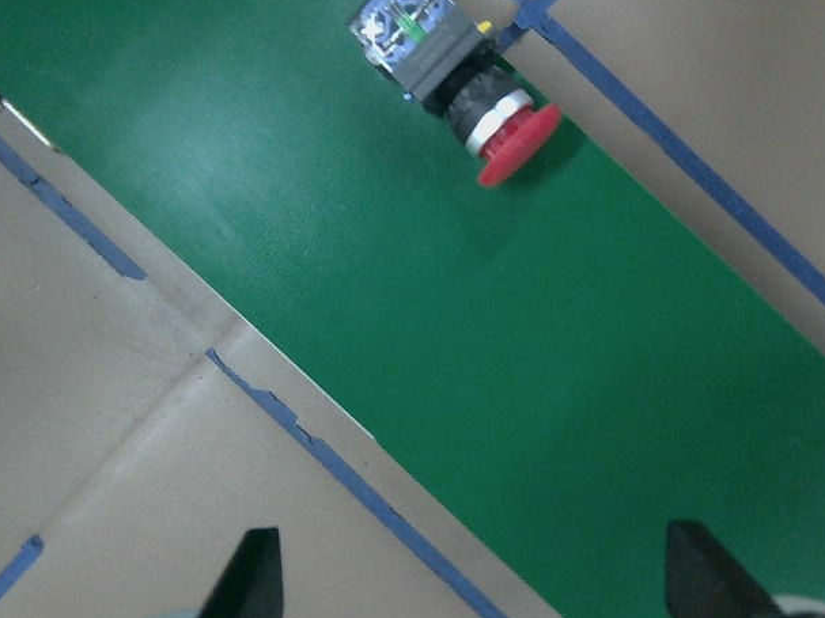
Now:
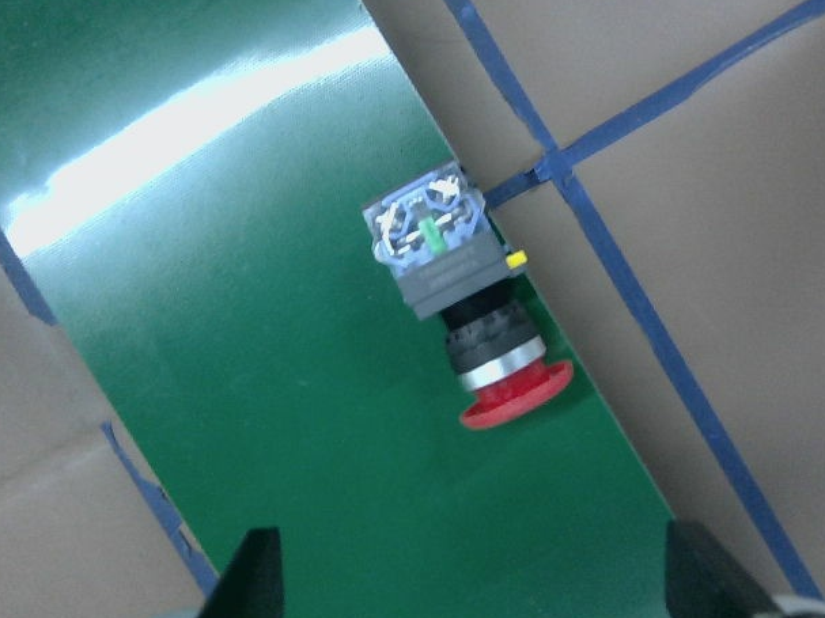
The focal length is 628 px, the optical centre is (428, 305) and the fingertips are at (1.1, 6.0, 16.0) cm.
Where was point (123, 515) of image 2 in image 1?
[245, 424]
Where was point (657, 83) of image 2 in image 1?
out of view
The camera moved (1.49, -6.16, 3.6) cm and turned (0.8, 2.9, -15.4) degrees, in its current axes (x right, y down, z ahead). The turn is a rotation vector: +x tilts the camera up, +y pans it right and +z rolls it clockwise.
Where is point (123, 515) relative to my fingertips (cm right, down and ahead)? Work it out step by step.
Same point in image 1: (245, 424)
Lens distortion: small
Corrected for the turn = (245, 424) rotated by (-0.8, -2.9, 15.4) degrees = (183, 377)
Shift in y = 377 - 515 = -138 px
Pixels from centre = 377 - 305 = 72 px
Depth = (focal length * move down - pixels from centre * move ahead) / shift = (628 * (-6.16) - 72 * 3.6) / (-138) = (-3868.48 - 259.2) / (-138) = -4127.68 / (-138) = 29.9 cm
Right of the camera = (x - centre x) * depth / focal length = (123 - 428) * 29.9 / 628 = -14.5 cm
Down from the camera = (y - centre y) * depth / focal length = (515 - 305) * 29.9 / 628 = 10.0 cm
From the fingertips = (right, down, depth) - fingertips = (-14.5, 10.0, 29.9) - (1.1, 6.0, 16.0) = (-15.6, 4.0, 13.9) cm
If I closed now, would that point be between the fingertips? no
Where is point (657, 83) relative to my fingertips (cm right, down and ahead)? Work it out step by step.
Same point in image 1: out of view, so can't triangulate
Depth by eye ~ 27.8 cm
Right of the camera = (x - centre x) * depth / focal length = (657 - 428) * 27.8 / 628 = 10.1 cm
Down from the camera = (y - centre y) * depth / focal length = (83 - 305) * 27.8 / 628 = -9.8 cm
From the fingertips = (right, down, depth) - fingertips = (10.1, -9.8, 27.8) - (1.1, 6.0, 16.0) = (9.0, -15.8, 11.8) cm
If I closed now, would that point be between the fingertips? no
